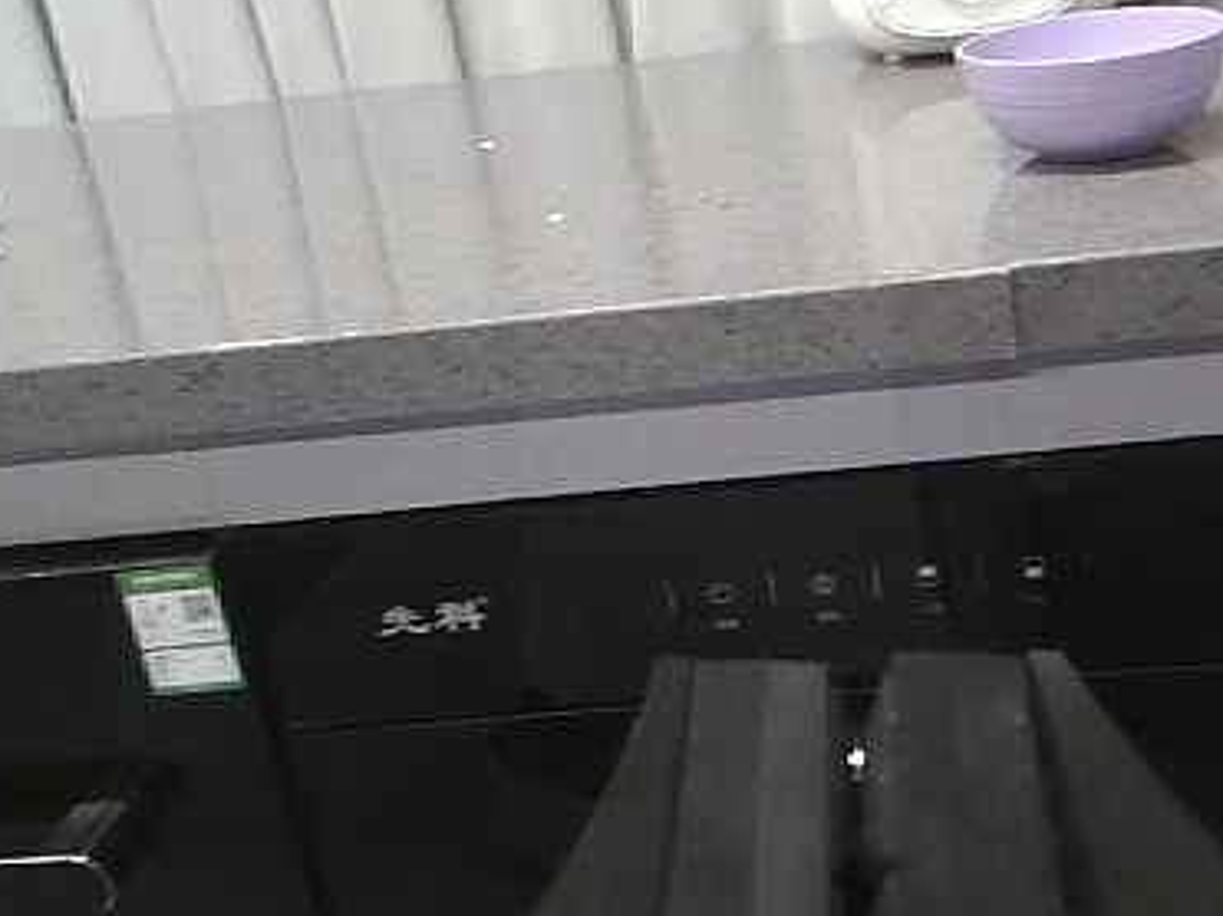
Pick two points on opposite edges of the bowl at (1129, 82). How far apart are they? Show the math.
Actual size ≈ 11.5 cm
Endpoints: (973, 95), (1216, 75)
Size in the image = √((1216 − 973)² + (95 − 75)²) = 244 px
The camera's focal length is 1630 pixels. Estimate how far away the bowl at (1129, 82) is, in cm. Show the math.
Distance from the camera = focal length × actual size ÷ size in the image = 1630 × 11.5 ÷ 244 = 76.8 cm
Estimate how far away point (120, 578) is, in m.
0.75
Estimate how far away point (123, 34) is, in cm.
133.1
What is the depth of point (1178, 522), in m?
0.71
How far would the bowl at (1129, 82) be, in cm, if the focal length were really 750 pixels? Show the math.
Distance from the camera = focal length × actual size ÷ size in the image = 750 × 11.5 ÷ 244 = 35.3 cm
